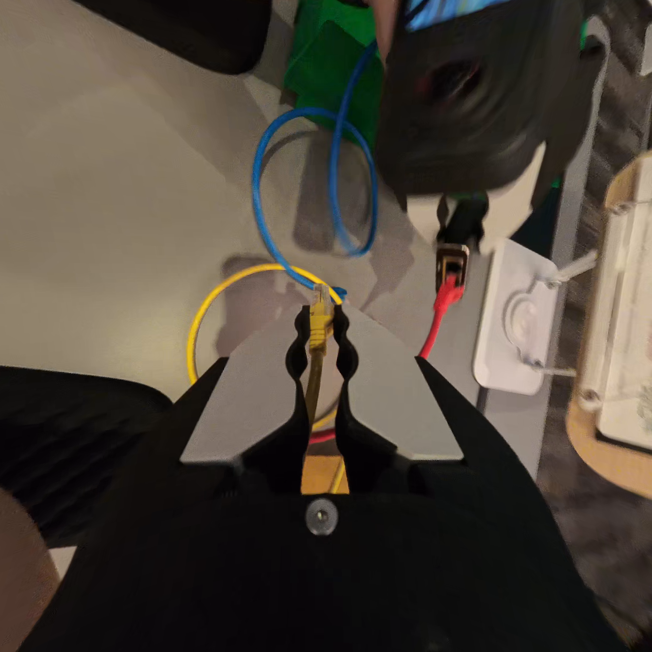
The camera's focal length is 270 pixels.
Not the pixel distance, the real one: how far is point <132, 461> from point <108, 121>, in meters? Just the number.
0.286
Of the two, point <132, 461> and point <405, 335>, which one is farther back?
point <405, 335>
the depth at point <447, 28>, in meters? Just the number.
0.067
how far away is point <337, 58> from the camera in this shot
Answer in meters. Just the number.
0.211
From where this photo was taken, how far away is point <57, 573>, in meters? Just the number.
0.195
